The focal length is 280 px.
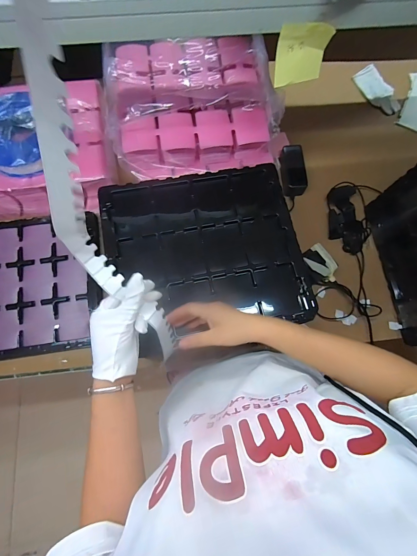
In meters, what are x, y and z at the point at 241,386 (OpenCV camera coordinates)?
(0.045, 0.148, 0.382)

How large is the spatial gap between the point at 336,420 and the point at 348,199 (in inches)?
26.36

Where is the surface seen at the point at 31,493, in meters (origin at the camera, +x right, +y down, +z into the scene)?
(-0.774, 0.943, 1.229)

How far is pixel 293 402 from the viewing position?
11.41 inches

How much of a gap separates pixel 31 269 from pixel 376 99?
106.8 centimetres

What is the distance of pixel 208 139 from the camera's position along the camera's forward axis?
60.5 centimetres

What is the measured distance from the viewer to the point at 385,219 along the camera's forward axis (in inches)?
27.22

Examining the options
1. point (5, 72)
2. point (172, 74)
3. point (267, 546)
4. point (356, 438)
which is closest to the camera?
point (267, 546)

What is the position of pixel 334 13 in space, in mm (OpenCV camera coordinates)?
(162, -339, 359)

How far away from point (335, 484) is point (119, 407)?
0.264 m

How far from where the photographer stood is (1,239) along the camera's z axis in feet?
2.281

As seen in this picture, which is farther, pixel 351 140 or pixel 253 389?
pixel 351 140

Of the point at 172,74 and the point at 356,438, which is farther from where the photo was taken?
the point at 172,74

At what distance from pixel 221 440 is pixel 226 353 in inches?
14.04

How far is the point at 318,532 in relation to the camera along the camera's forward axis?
0.620 ft

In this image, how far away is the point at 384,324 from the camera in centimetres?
68.7

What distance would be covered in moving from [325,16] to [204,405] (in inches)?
20.54

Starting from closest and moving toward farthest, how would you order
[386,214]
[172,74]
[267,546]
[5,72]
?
[267,546], [172,74], [386,214], [5,72]

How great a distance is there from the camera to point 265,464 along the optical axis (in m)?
0.232

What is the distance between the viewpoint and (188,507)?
0.219 metres

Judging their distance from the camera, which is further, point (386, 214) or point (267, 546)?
point (386, 214)

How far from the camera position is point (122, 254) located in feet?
1.770

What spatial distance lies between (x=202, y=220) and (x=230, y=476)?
437 millimetres
